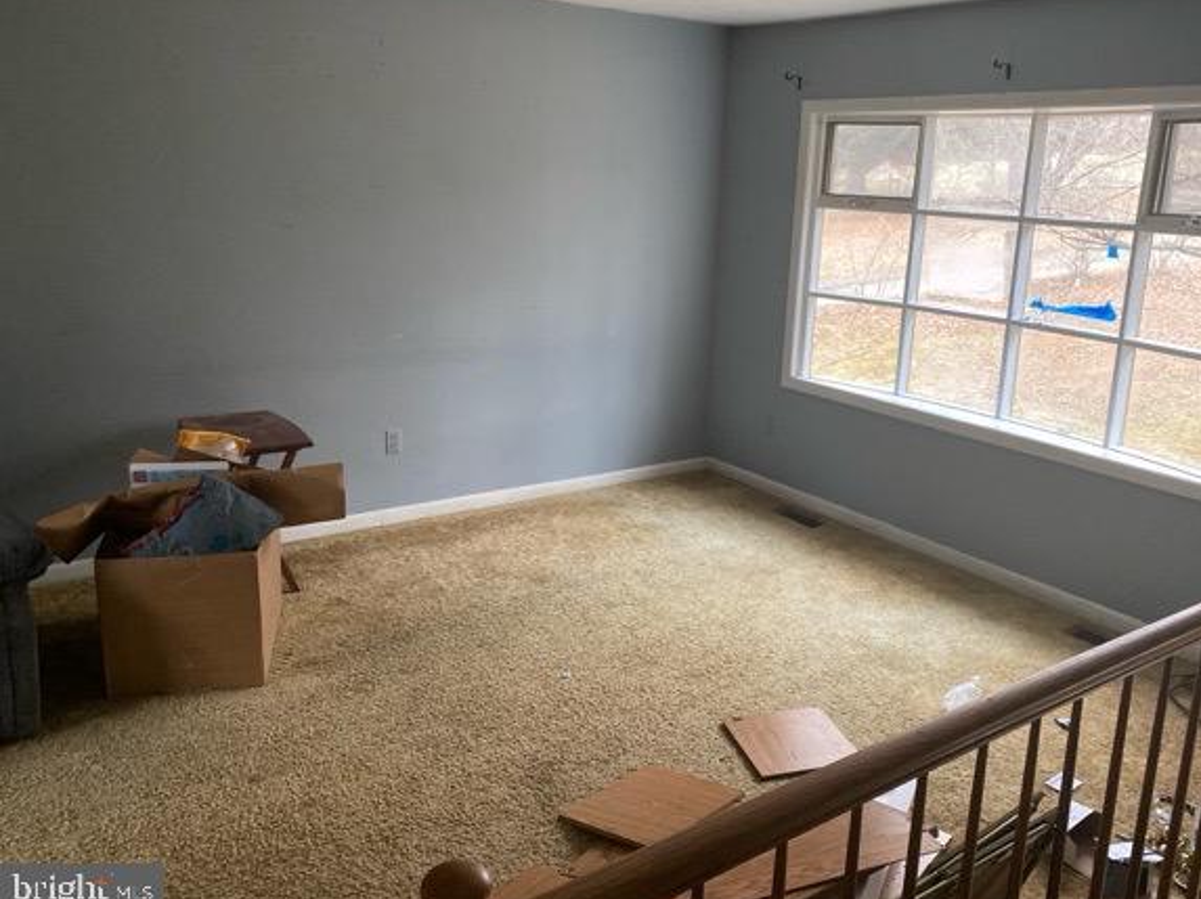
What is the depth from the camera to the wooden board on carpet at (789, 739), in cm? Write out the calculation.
Edge pixels: (723, 722), (856, 750)
Physical size parallel to the image plane: about 40.2 cm
Size in pixels = sqrt((856 - 723)^2 + (750 - 722)^2) = 136 px
Focal length: about 990 px
Depth = focal length * physical size / size in pixels = 990 * 40.2 / 136 = 292.6 cm
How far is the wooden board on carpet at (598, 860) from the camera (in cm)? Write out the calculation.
Edge pixels: (562, 873), (621, 844)
Physical size parallel to the image plane: about 15.7 cm
Size in pixels = sqrt((621 - 562)^2 + (873 - 844)^2) = 66 px
Depth = focal length * physical size / size in pixels = 990 * 15.7 / 66 = 235.5 cm
